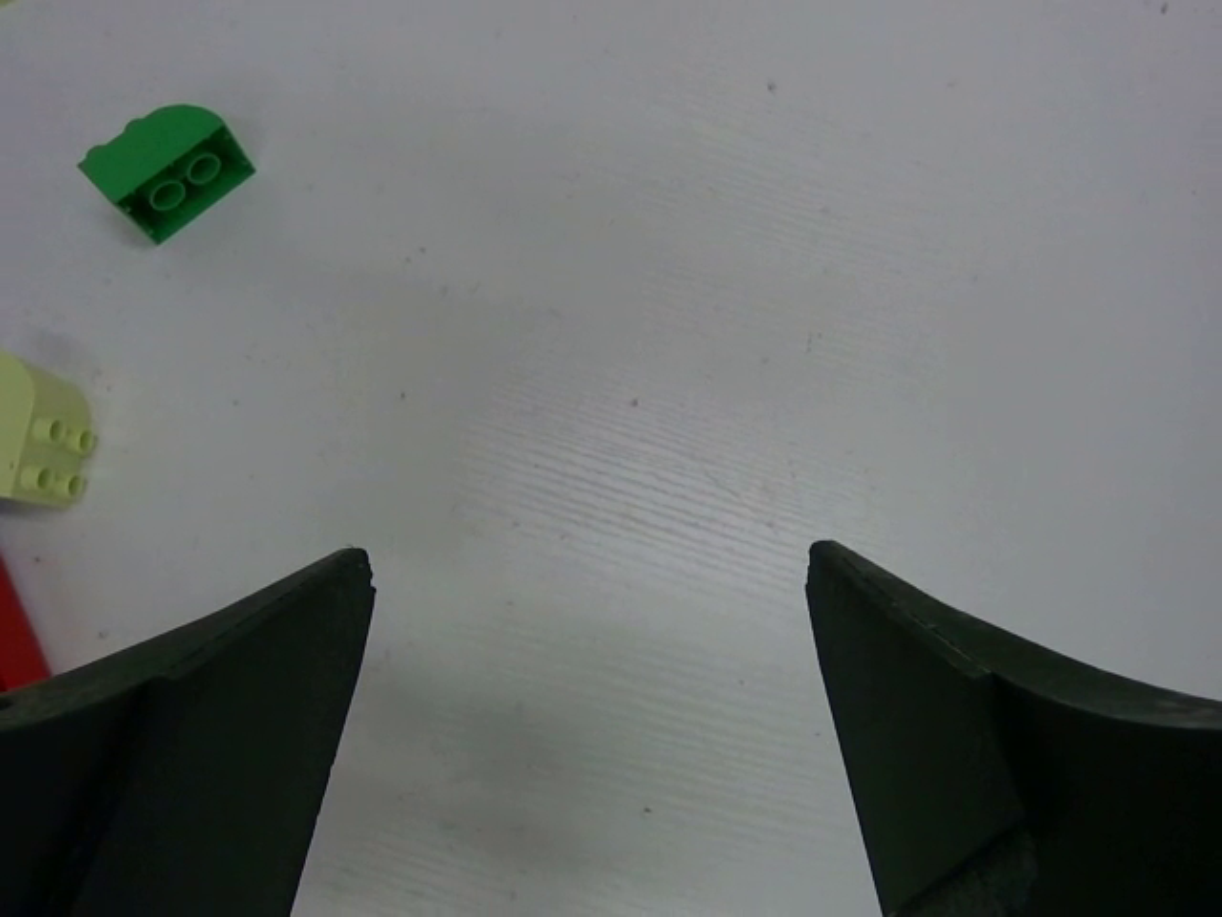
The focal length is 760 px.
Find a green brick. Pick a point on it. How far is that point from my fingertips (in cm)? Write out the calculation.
Where the fingertips would meet: at (588, 561), depth ~ 14.9 cm
Green brick: at (165, 172), depth ~ 26.4 cm
Forward = object depth - fingertip depth = 26.4 - 14.9 = 11.5 cm
Right of the fingertips ~ -15.4 cm
Down from the fingertips ~ -12.2 cm
Straight-line distance = sqrt(forward**2 + right**2 + down**2) = sqrt(11.5**2 + (-15.4)**2 + (-12.2)**2) = 22.8 cm
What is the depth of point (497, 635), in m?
0.269
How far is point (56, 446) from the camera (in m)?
0.246
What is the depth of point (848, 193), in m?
0.317
